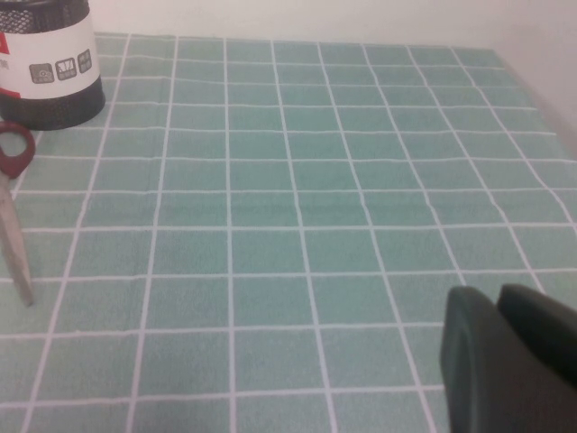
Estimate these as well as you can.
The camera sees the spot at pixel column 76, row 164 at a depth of 39.5 centimeters.
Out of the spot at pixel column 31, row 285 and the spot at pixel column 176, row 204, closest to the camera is the spot at pixel column 31, row 285.
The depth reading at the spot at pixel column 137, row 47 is 53.0 centimeters.
